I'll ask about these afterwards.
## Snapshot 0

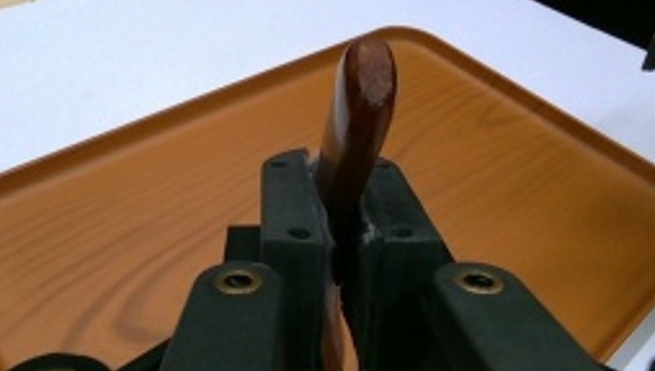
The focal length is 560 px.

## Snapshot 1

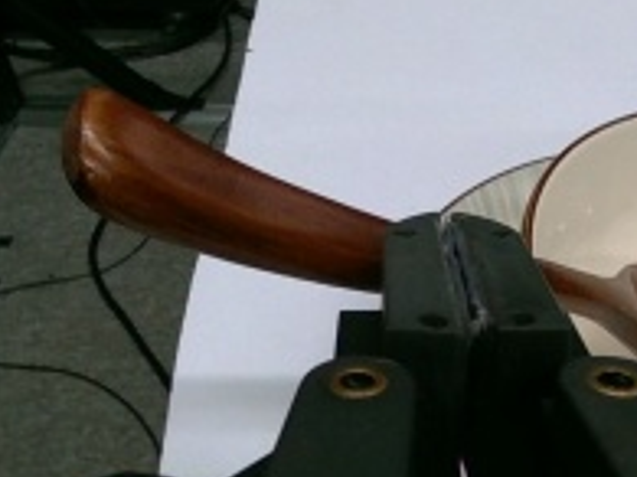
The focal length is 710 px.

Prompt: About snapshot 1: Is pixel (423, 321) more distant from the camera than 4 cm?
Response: yes

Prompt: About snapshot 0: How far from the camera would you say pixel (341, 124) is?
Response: 8.6 cm

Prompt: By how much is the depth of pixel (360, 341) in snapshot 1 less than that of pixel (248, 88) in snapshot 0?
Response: 29.1 cm

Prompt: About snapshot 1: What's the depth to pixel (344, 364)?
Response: 7.9 cm

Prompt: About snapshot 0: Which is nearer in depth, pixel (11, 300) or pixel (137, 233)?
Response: pixel (11, 300)

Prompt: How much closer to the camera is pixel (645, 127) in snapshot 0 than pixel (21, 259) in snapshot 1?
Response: 72.5 cm

